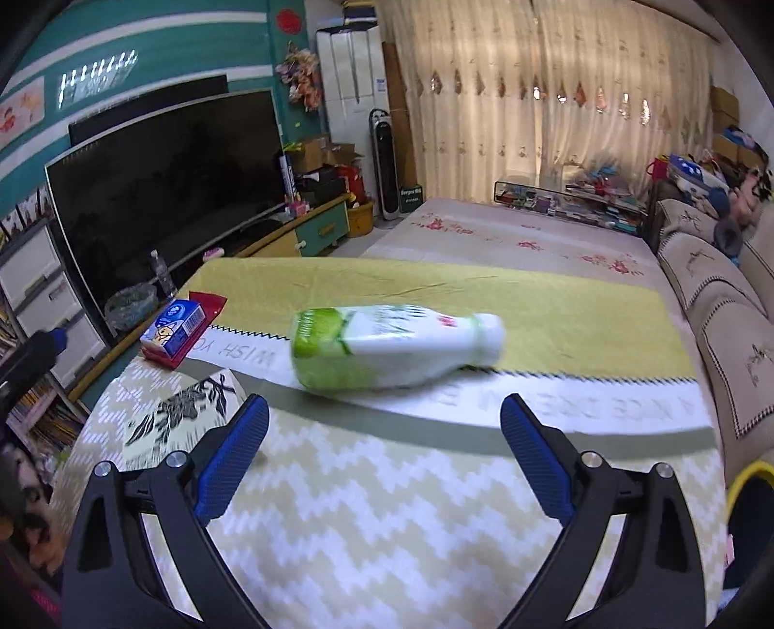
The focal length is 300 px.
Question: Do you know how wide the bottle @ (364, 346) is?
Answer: 5.9 cm

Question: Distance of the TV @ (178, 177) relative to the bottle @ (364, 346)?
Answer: 166.9 cm

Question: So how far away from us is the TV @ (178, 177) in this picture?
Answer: 119.4 cm

